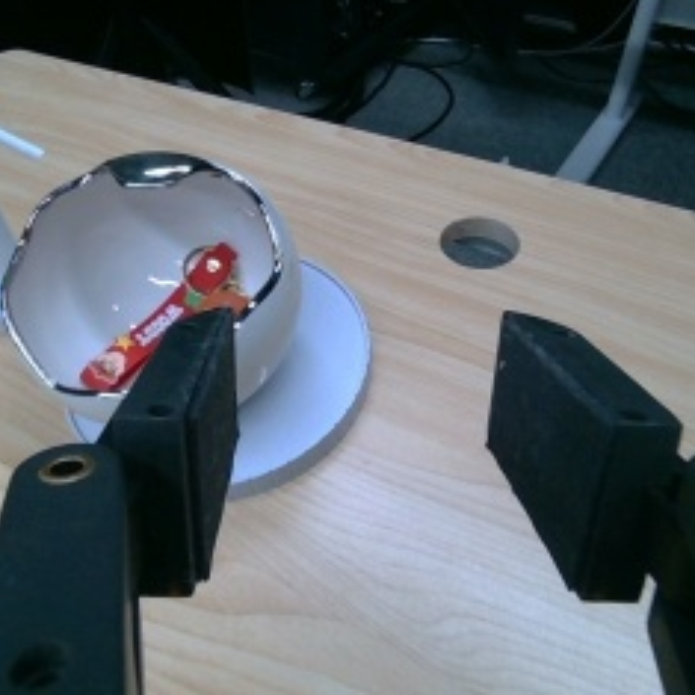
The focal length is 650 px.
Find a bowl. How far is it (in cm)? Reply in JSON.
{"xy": [128, 229], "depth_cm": 34.7}
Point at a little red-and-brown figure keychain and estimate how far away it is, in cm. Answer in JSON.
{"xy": [205, 291], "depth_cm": 35.2}
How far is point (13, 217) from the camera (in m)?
0.474
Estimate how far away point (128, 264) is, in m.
0.351
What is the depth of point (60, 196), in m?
0.307
